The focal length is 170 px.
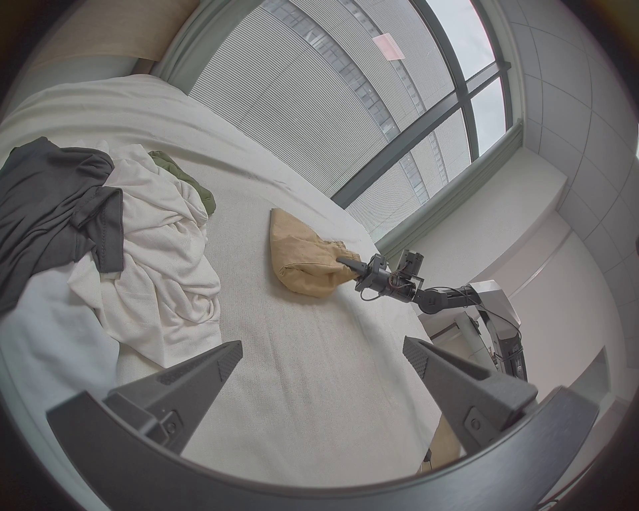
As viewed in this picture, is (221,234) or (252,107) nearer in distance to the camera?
(221,234)

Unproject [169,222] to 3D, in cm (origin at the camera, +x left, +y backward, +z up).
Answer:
(17.2, -15.8, 3.9)

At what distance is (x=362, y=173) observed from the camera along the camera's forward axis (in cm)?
133.9

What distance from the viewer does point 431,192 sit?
1578 millimetres

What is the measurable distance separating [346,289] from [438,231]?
1917 millimetres

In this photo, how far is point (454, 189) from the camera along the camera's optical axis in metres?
1.477

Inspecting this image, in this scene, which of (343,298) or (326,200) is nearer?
(343,298)

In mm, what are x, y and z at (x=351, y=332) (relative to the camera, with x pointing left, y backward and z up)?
(-74, -371, -175)

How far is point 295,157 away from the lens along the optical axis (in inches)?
43.63

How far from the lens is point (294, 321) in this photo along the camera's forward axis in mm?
276

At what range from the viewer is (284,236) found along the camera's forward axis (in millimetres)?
361

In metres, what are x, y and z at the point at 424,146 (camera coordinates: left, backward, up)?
(-0.921, -1.199, 0.956)

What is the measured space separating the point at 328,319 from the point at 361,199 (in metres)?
1.336

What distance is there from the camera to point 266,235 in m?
0.367

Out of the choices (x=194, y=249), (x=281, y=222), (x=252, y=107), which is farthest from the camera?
(x=252, y=107)

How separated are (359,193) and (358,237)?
51.4 cm

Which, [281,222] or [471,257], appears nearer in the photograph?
[281,222]

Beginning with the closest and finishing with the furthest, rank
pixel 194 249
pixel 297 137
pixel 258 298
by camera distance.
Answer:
pixel 194 249 → pixel 258 298 → pixel 297 137

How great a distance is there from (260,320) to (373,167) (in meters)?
1.430

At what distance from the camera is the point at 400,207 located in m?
1.633

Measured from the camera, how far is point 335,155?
118.9 cm

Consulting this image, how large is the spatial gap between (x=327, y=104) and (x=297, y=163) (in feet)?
1.489

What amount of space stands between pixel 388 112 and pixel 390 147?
28.4 cm
